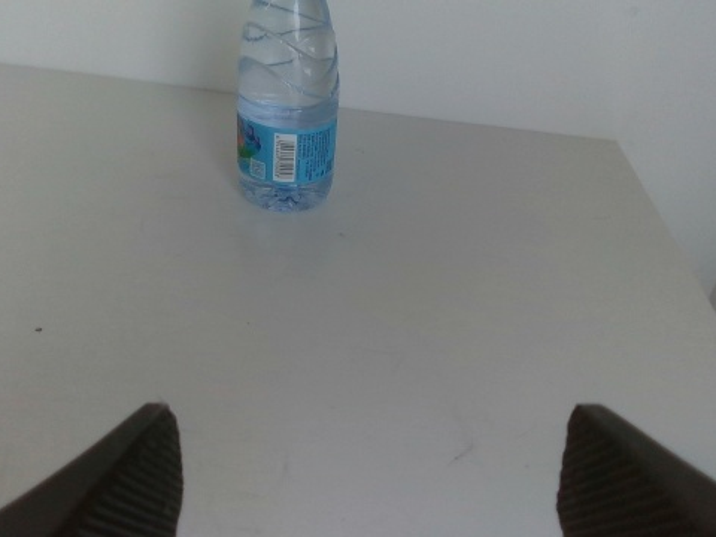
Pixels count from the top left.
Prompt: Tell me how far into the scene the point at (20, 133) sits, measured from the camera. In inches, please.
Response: 20.1 inches

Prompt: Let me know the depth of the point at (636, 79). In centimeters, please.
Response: 57.8 centimeters

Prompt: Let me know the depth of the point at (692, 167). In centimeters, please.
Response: 61.9 centimeters

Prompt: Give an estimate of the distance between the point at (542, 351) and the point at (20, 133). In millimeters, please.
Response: 415 millimeters

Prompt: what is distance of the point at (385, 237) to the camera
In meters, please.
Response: 0.441 meters

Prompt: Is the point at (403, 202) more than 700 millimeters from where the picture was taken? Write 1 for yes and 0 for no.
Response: 0

